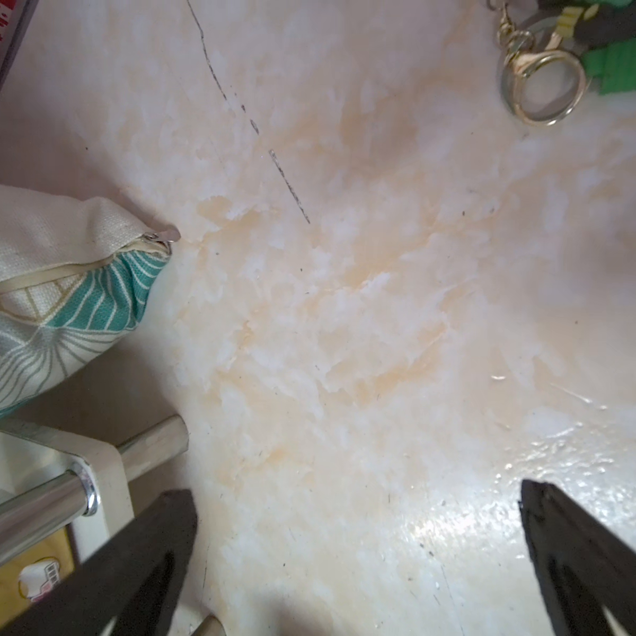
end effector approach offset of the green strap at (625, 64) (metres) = 0.072
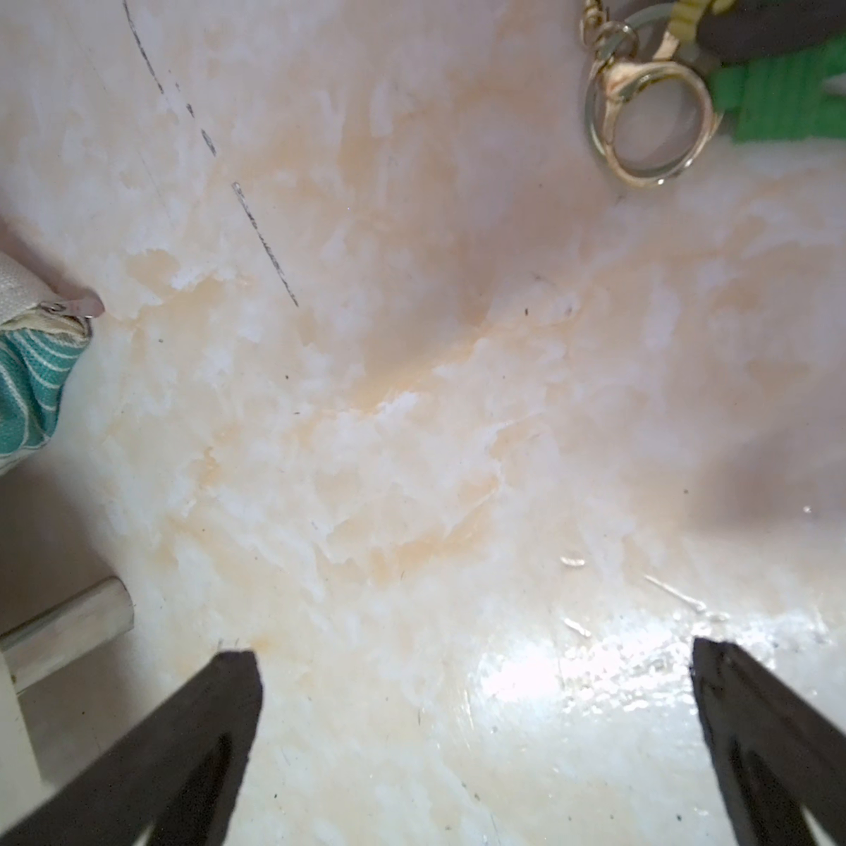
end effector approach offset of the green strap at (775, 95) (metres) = 0.046
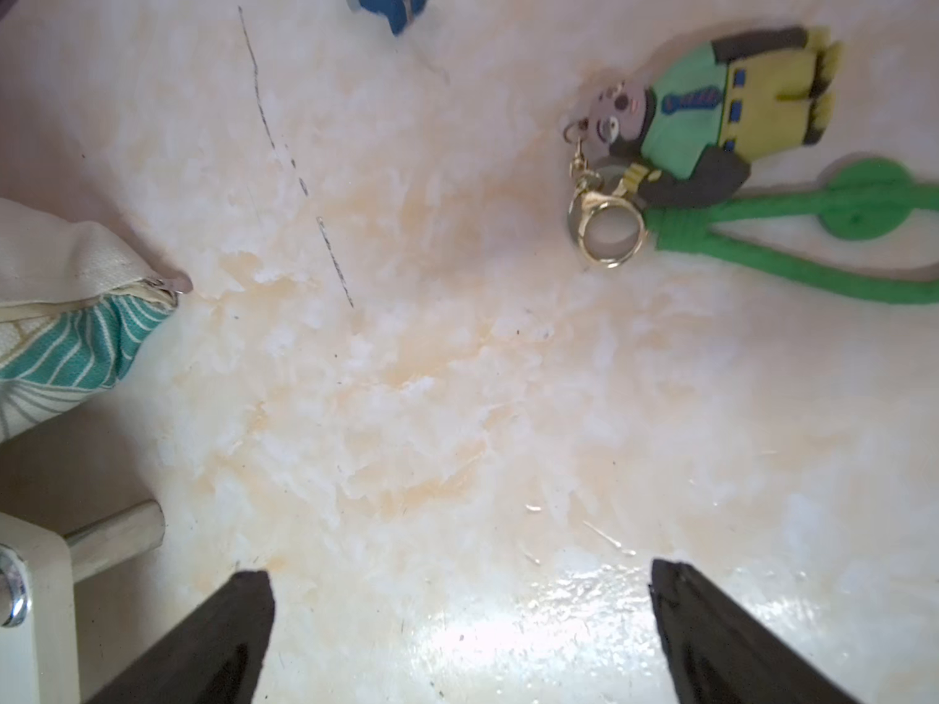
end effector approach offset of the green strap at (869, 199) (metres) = 0.069
